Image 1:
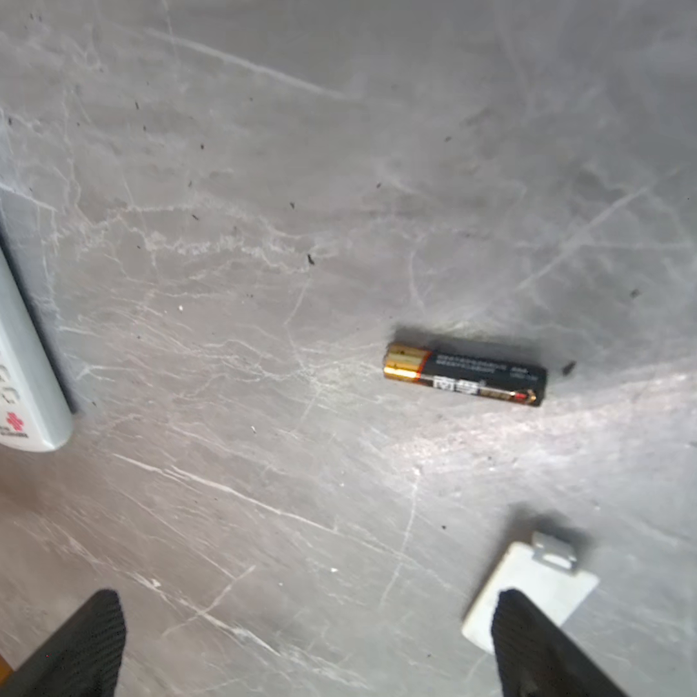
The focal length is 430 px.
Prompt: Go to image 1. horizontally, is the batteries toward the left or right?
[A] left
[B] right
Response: B

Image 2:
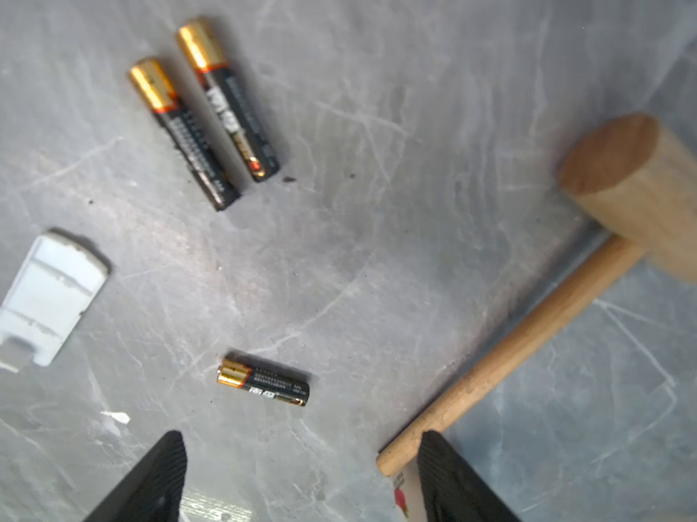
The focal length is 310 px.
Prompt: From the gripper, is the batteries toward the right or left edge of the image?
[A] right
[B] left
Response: B

